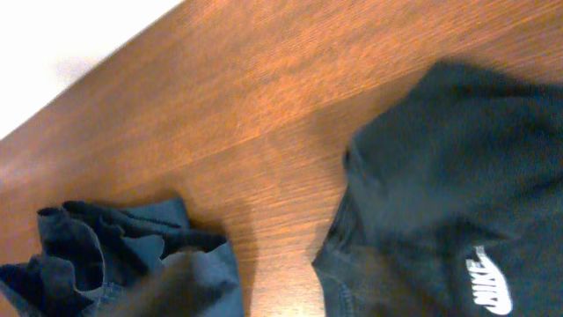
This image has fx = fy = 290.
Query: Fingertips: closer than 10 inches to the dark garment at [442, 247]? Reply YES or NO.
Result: YES.
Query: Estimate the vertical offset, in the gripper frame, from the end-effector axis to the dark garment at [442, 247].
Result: Down: 2.5 inches.
